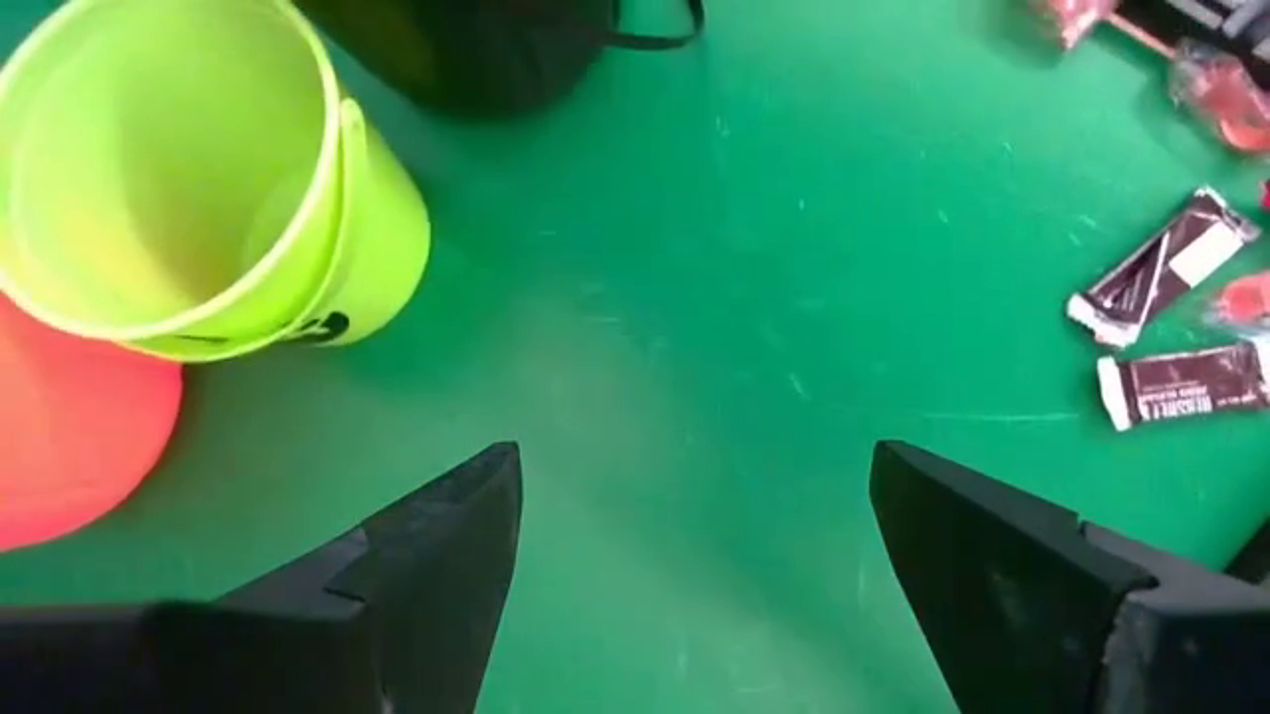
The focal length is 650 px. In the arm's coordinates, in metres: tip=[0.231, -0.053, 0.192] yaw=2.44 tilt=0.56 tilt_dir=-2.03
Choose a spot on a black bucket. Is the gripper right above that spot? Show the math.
Black bucket: pixel (487, 58)
Where the gripper would land: (731, 474)
Offset right in the image: about -0.096 m
Offset up in the image: about 0.171 m
Image right, in the arm's axes = (cos(yaw), sin(yaw)) = (cos(2.44), sin(2.44)) = (-0.764, 0.645)
Image up, in the arm's axes = (-sin(yaw), cos(yaw)) = (-0.645, -0.764)
Move = offset right * image right + offset up * image up = -0.096 * (-0.764, 0.645) + 0.171 * (-0.645, -0.764) = (-0.037, -0.193) m
New position = tip + move = (0.231, -0.053) + (-0.037, -0.193) = (0.194, -0.246) m
Length of the move = sqrt((-0.037)^2 + (-0.193)^2) = 0.197 m
Lined up (within 0.02 m)? 0.197 >= 0.02, so no
